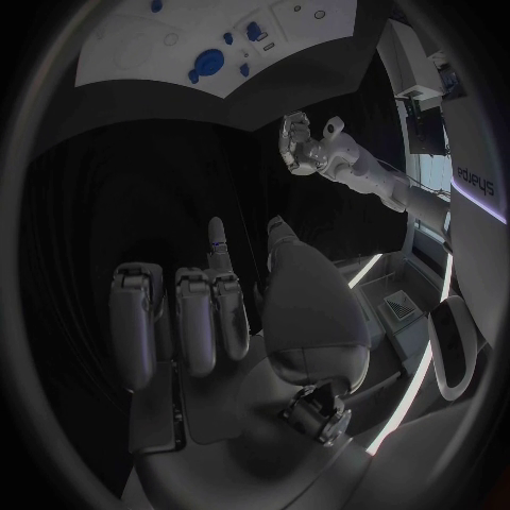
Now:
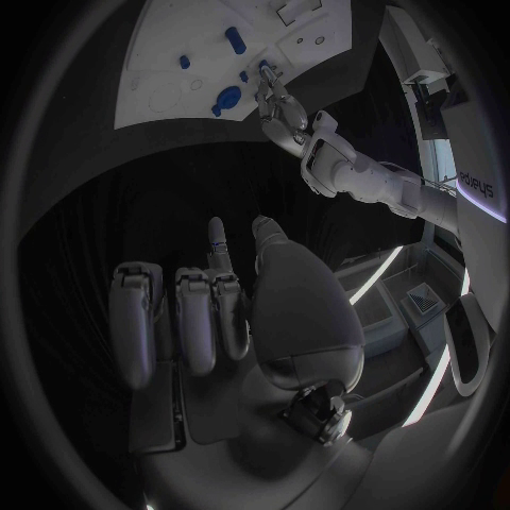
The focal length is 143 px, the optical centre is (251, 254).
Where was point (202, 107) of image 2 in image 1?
[177, 70]
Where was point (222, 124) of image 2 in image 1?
[201, 98]
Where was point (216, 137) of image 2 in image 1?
[194, 113]
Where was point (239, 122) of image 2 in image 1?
[221, 99]
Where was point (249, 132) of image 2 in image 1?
[232, 114]
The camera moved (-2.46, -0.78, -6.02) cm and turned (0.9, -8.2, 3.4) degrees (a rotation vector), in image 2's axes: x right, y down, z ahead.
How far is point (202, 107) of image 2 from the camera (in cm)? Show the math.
In image 1: (177, 70)
Lens distortion: too large to triangulate
Depth by eye ~ 25.1 cm
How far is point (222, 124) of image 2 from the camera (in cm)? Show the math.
In image 1: (201, 98)
Lens distortion: too large to triangulate
Depth by eye ~ 37.6 cm
